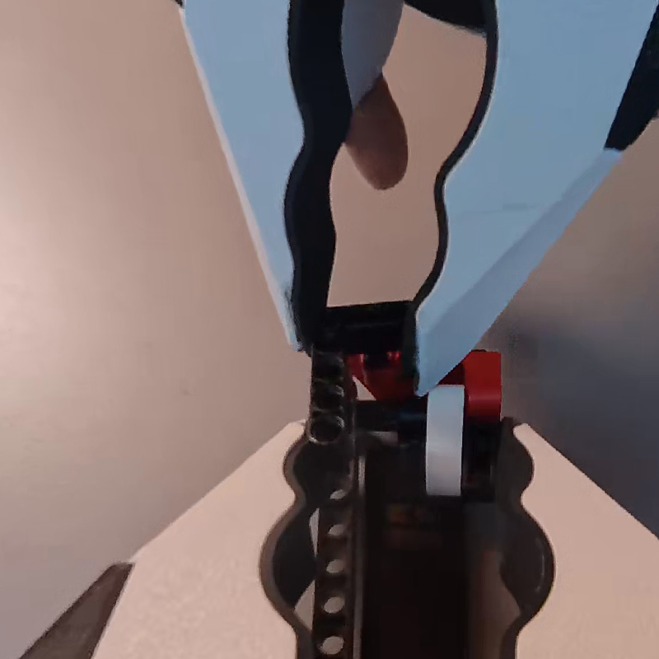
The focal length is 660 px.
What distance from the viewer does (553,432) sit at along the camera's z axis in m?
0.165

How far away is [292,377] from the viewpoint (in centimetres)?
17.6

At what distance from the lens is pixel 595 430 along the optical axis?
6.47 inches

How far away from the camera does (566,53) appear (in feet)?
0.320

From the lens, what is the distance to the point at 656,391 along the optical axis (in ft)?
0.558

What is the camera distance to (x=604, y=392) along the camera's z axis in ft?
0.560

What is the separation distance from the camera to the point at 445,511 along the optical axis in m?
0.146
